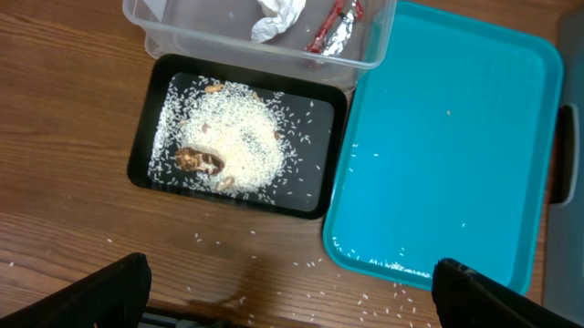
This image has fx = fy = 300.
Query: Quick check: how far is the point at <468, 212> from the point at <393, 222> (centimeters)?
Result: ~11.4 cm
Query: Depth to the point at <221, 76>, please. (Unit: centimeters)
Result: ~42.9 cm
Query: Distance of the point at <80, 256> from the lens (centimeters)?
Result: ~40.2 cm
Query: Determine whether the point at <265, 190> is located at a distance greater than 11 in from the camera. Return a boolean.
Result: true
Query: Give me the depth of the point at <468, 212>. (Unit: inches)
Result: ~17.1 in
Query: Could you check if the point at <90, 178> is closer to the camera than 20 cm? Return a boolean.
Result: false
